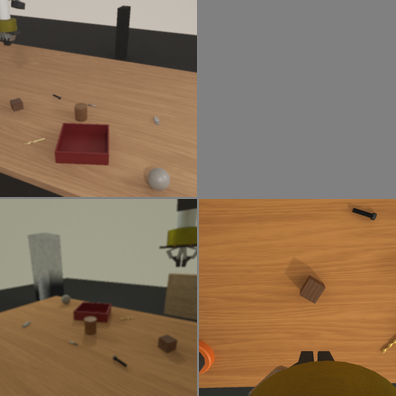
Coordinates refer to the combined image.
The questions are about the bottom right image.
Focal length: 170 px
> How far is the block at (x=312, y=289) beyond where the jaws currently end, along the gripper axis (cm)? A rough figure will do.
about 22 centimetres
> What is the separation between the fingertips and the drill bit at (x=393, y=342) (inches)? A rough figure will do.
about 14 inches
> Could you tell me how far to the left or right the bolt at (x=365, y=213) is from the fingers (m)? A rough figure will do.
0.11 metres right
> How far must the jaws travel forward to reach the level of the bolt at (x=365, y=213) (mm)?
about 237 millimetres
